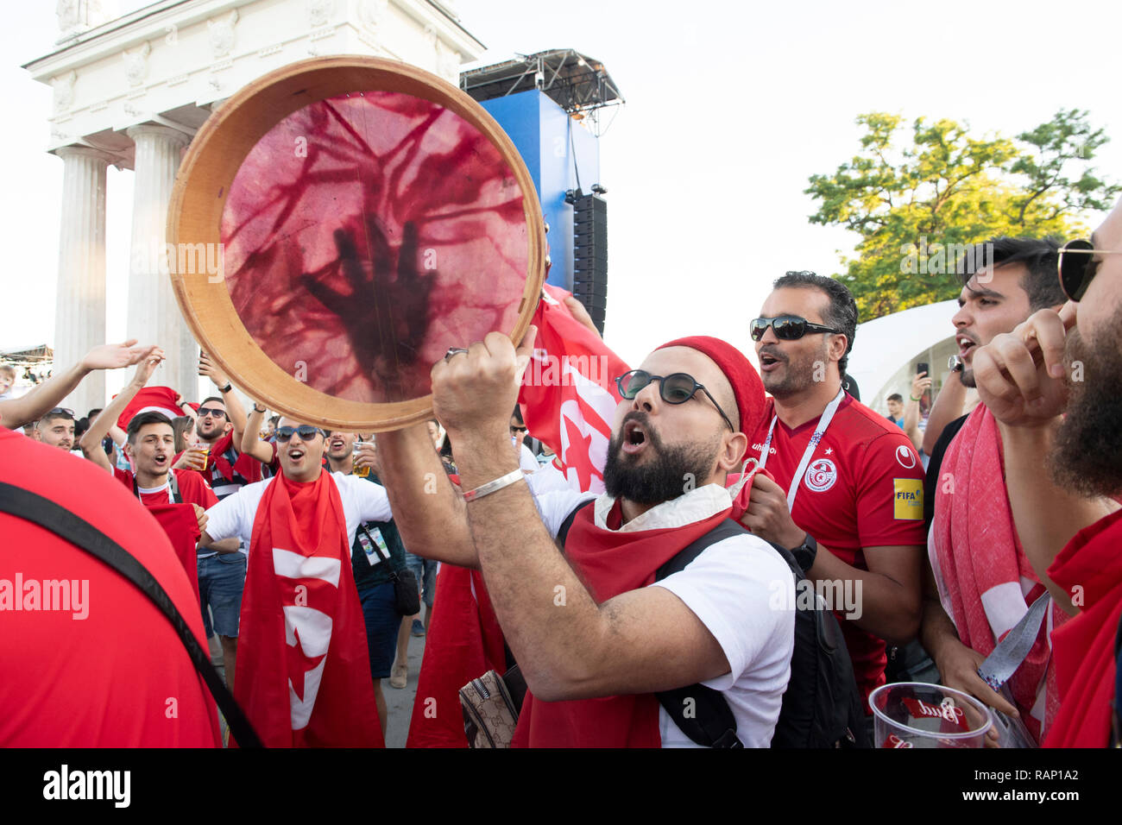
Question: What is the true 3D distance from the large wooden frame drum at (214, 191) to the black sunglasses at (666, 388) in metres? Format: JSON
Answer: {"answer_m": 0.565}

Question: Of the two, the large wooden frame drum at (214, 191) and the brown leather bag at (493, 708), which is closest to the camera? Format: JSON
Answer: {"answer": "large wooden frame drum"}

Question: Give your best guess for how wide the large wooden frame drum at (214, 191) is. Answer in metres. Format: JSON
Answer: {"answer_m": 0.358}

